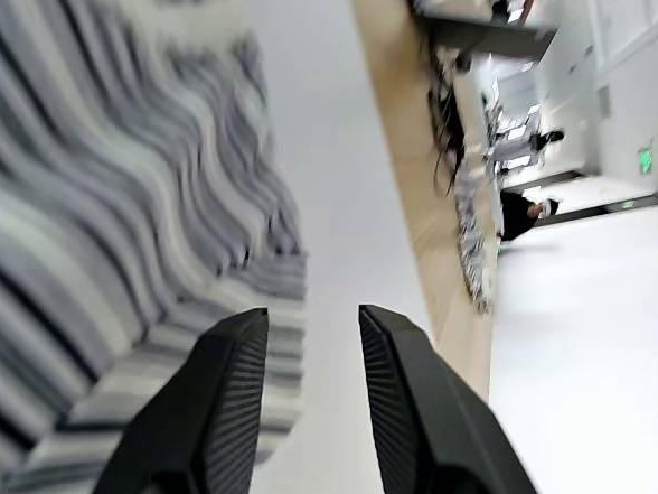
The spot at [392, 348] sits 2.8in from the camera.
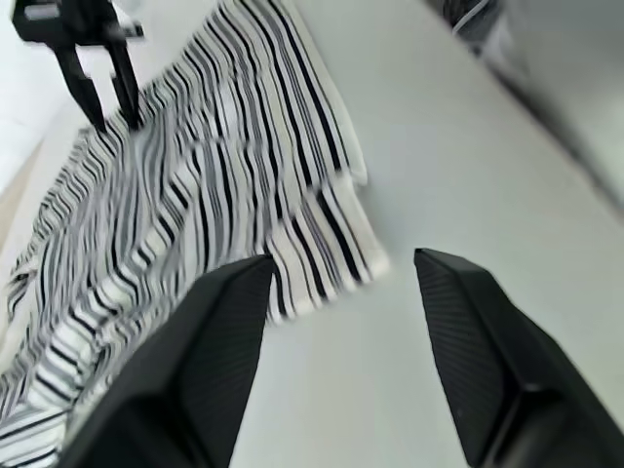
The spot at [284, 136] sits 8.6in from the camera.
